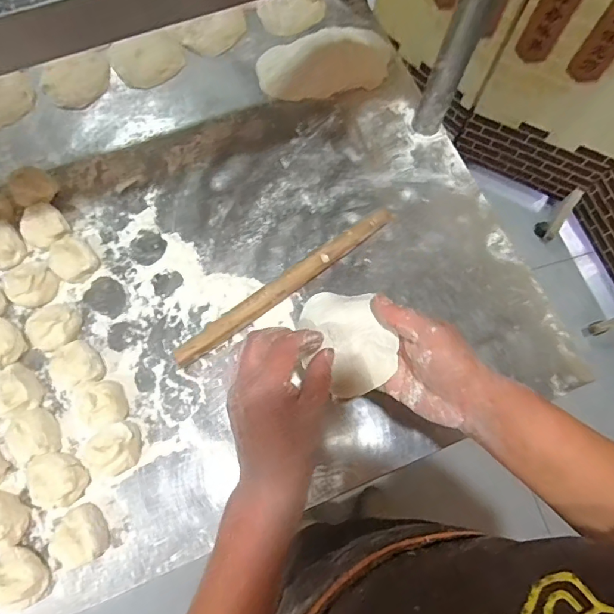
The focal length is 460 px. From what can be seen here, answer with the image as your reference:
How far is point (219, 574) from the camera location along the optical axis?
29.4 centimetres

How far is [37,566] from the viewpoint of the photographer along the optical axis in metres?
0.438

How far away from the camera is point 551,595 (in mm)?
238

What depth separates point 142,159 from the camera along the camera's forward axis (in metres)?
0.601

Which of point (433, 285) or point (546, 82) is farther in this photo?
point (546, 82)

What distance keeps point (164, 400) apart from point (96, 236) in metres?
0.222

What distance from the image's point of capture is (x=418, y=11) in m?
1.064

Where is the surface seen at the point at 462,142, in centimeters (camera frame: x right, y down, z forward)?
(46.6, -49.4, 137.7)

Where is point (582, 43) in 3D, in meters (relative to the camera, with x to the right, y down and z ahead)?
(0.565, -0.540, 0.942)

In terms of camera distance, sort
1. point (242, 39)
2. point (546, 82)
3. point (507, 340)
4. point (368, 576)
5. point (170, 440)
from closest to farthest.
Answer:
point (368, 576), point (170, 440), point (507, 340), point (242, 39), point (546, 82)

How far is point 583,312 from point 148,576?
1.409 metres

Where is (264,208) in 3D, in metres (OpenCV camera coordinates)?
(-0.054, -0.126, 0.590)

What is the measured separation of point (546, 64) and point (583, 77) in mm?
85

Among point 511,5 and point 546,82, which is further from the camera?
point 546,82

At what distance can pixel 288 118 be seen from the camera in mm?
634

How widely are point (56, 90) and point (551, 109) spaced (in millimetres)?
1088

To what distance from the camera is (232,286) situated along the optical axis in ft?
1.813

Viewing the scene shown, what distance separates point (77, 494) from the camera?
46.7 cm

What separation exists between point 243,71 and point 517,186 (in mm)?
1138

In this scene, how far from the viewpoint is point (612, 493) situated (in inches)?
12.31

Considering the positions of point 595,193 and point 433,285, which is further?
point 595,193

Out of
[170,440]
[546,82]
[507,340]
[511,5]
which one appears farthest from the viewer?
[546,82]

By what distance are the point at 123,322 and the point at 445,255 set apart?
0.400 m
